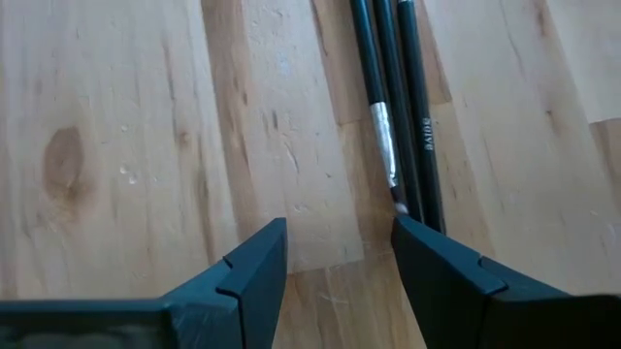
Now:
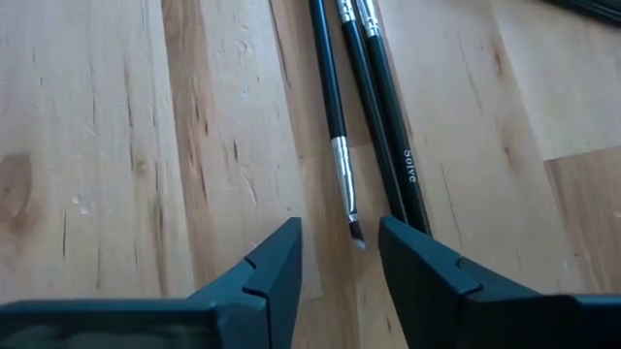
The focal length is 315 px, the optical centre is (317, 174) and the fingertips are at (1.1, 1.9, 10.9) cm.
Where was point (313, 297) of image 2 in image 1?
[354, 260]
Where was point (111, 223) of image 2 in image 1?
[157, 192]
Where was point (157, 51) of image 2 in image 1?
[194, 26]
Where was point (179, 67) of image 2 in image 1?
[217, 39]
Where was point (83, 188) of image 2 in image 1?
[130, 159]
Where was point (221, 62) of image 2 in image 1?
[258, 32]
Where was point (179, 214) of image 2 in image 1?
[222, 183]
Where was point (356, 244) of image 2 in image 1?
[398, 208]
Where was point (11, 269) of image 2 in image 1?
[68, 235]
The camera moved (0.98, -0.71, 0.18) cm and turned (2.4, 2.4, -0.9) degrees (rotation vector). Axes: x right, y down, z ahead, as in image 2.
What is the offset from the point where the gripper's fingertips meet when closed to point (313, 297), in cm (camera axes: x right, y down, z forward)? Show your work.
Same point in image 1: (354, 260)
Lens distortion: small
Corrected for the turn = (354, 260) rotated by (-2.4, -2.4, 0.9) degrees = (340, 274)
Shift in x = 340 - 313 = 27 px
Pixels from centre = 340 - 317 = 23 px
Depth = (focal length · move right - pixels from centre · move ahead) / shift = (315 · 0.98 - 23 · 0.18) / 27 = (308.7 - 4.14) / 27 = 304.56 / 27 = 11.3 cm
Right of the camera = (x - centre x) · depth / focal length = (313 - 317) · 11.3 / 315 = -0.1 cm
Down from the camera = (y - centre y) · depth / focal length = (297 - 174) · 11.3 / 315 = 4.4 cm
From the fingertips = (right, down, depth) - fingertips = (-0.1, 4.4, 11.3) - (1.1, 1.9, 10.9) = (-1.2, 2.5, 0.4) cm
Between the fingers? no
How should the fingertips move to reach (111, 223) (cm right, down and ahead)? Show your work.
Same point in image 1: (157, 192)
Lens distortion: small
Corrected for the turn = (157, 192) rotated by (-2.4, -2.4, 0.9) degrees = (139, 203)
Shift in x = 139 - 111 = 28 px
Pixels from centre = 139 - 317 = -178 px
Depth = (focal length · move right - pixels from centre · move ahead) / shift = (315 · 0.98 - (-178) · 0.18) / 28 = (308.7 - (-32.04)) / 28 = 340.74 / 28 = 12.2 cm
Right of the camera = (x - centre x) · depth / focal length = (111 - 317) · 12.2 / 315 = -8.0 cm
Down from the camera = (y - centre y) · depth / focal length = (223 - 174) · 12.2 / 315 = 1.9 cm
From the fingertips = (right, down, depth) - fingertips = (-8.0, 1.9, 12.2) - (1.1, 1.9, 10.9) = (-9.1, 0.0, 1.3) cm
Between the fingers? no
